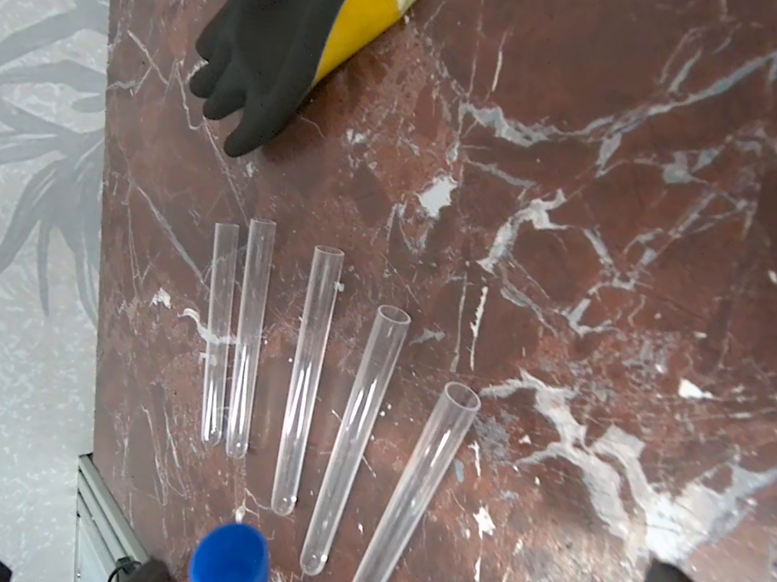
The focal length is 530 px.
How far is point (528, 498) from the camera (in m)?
0.193
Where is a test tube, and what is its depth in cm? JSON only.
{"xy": [455, 411], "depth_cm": 21.8}
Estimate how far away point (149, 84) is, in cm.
49.3
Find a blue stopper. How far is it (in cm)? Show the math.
Position in the image: (230, 562)
Opposite edges: (190, 571), (269, 571)
Apparent size = 269 − 190 = 79 px
True size ≈ 1.6 cm
Depth = focal length × true size / apparent size = 530 × 1.6 / 79 = 10.7 cm
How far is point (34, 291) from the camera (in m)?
0.641
